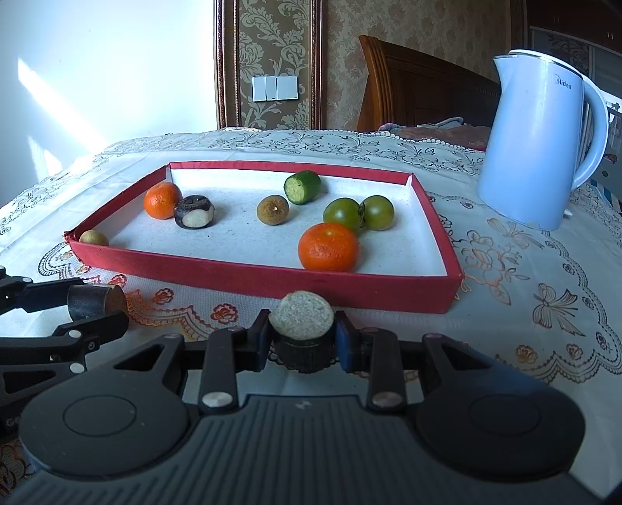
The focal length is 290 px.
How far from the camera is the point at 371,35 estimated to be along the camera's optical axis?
1031 millimetres

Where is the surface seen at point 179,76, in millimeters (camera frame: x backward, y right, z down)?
(-770, -398, -555)

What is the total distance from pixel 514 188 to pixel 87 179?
0.70m

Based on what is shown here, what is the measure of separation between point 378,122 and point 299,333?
119.0 cm

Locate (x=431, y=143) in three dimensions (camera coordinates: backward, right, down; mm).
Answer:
(-575, 292, -229)

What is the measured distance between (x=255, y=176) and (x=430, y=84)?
1.36 metres

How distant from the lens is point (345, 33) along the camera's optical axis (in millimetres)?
973

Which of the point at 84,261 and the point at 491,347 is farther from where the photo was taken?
the point at 84,261

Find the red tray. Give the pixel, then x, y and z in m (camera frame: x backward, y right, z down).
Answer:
(248, 278), at (-0.181, -0.033, 0.021)

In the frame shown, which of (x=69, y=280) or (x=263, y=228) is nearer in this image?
(x=69, y=280)

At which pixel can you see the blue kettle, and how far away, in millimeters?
[540,147], 254 millimeters

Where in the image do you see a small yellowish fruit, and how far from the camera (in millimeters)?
(93,238), 210 millimeters

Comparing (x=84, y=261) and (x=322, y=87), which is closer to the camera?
(x=84, y=261)

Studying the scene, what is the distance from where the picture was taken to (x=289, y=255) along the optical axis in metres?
0.24

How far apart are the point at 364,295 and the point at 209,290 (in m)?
0.11

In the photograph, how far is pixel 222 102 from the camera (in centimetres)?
84.4

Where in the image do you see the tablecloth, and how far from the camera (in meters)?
(524, 272), 0.214 meters

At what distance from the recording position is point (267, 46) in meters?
0.82

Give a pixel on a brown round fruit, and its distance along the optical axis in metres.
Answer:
[271,209], 0.260 metres

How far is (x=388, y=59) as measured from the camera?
104.3cm

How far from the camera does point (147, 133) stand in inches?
32.58

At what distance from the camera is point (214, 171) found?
34.9 cm
